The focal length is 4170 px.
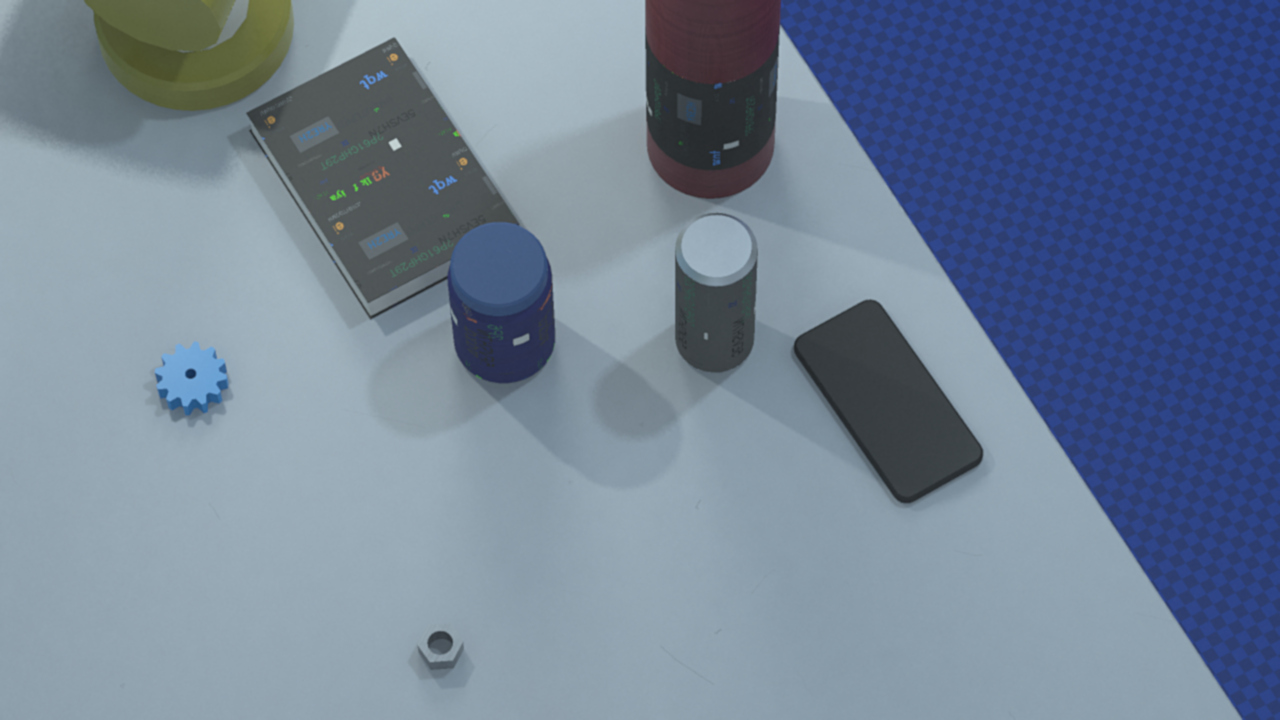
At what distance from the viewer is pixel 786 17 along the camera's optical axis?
395.8 centimetres

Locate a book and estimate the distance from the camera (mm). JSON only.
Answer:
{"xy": [378, 174], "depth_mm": 2822}

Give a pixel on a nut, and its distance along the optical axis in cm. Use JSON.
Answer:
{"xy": [440, 634], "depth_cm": 269.1}

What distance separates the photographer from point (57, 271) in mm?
2819

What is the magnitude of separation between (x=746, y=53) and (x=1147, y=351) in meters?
1.20

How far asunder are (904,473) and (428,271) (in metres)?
0.35

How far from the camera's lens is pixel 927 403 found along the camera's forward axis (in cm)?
276.1

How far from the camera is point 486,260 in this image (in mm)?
2694

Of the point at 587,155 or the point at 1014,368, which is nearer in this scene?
the point at 587,155

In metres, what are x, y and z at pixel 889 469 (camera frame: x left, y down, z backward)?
(-0.164, 0.072, -2.740)

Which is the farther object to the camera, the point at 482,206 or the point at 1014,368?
the point at 1014,368

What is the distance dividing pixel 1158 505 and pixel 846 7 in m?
0.58

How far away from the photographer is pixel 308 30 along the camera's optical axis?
290.3cm

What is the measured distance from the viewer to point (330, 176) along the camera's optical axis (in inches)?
111.09

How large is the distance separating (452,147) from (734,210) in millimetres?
196

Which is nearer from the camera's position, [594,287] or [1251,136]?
[594,287]

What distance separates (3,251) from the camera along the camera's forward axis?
282.6 centimetres

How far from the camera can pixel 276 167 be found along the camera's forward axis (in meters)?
2.85

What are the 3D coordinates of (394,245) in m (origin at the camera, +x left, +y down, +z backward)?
(0.165, -0.077, -2.798)
